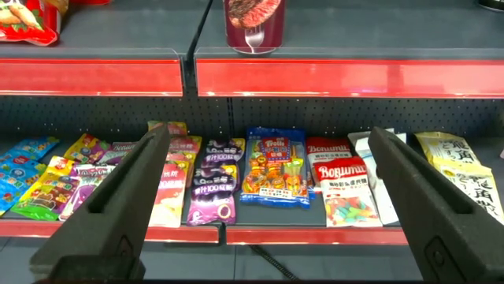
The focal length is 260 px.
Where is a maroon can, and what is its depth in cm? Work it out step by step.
Position in the image: (254, 16)
Edge pixels: (226, 27), (283, 27)
Size in the image = 283 - 226 = 57 px
Actual size ≈ 6.1 cm
Distance = focal length * actual size / size in the image = 260 * 6.1 / 57 = 27.8 cm
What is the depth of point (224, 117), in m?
0.756
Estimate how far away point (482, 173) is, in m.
0.674
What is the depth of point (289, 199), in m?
0.606
